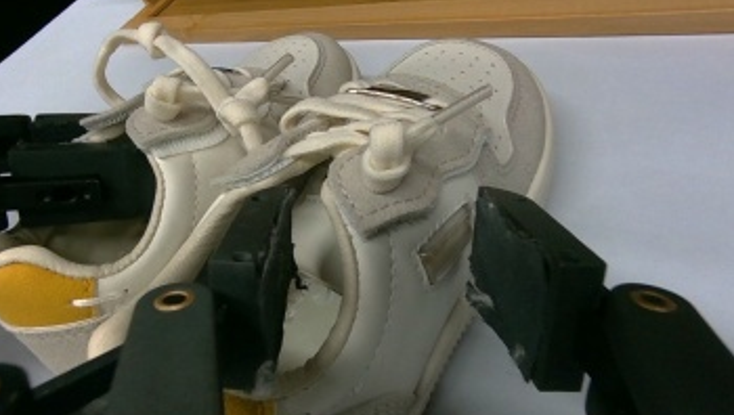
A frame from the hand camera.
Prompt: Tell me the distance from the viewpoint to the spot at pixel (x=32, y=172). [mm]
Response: 105 millimetres.

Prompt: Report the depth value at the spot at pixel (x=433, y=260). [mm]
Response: 94 millimetres.

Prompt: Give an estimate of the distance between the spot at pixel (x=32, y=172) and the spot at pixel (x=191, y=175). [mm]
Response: 37 millimetres.

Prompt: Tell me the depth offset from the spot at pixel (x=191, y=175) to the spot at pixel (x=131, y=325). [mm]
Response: -55 millimetres.

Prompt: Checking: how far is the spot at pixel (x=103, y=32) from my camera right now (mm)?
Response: 363 millimetres.

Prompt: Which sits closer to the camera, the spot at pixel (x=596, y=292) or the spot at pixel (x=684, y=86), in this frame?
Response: The spot at pixel (x=596, y=292).

